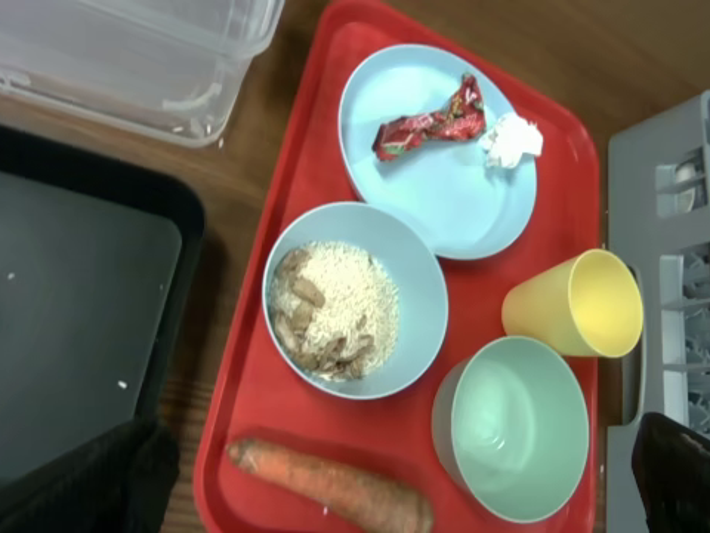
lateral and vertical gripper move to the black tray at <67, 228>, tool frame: left 18.5 centimetres / down 2.4 centimetres
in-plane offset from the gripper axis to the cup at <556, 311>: right 10.4 centimetres / down 9.8 centimetres
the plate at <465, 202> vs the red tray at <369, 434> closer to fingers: the red tray
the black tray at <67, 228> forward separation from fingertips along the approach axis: 17.3 centimetres
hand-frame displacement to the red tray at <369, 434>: left 2.3 centimetres / down 16.6 centimetres / forward 16.5 centimetres
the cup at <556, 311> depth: 32.6 centimetres
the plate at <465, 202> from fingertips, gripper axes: right 5.0 centimetres / down 5.5 centimetres / forward 31.3 centimetres
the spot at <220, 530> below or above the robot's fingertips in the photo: below
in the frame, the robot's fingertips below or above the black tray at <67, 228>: below
